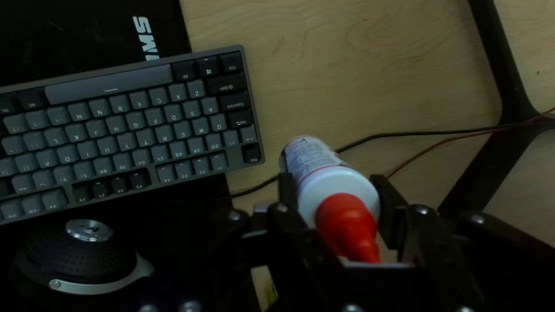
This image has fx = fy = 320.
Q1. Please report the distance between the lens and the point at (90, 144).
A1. Roughly 325 millimeters

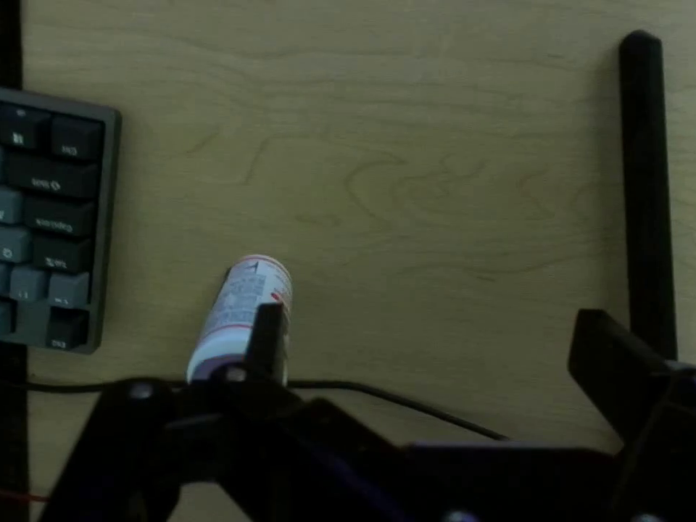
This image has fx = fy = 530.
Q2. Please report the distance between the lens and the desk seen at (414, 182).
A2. Roughly 305 millimeters

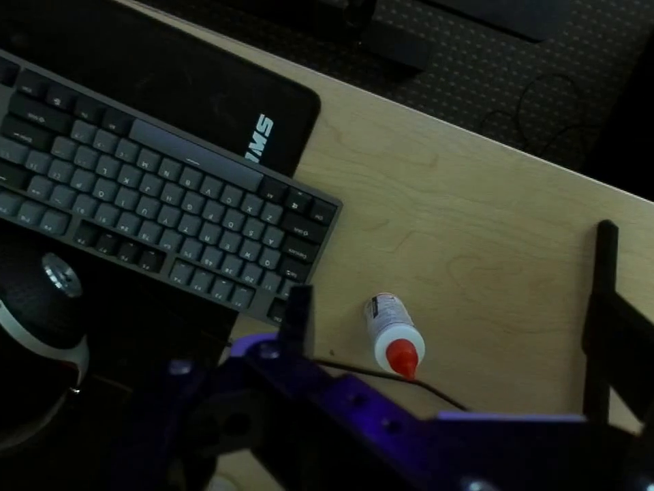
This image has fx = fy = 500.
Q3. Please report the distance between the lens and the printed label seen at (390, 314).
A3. Roughly 436 millimeters

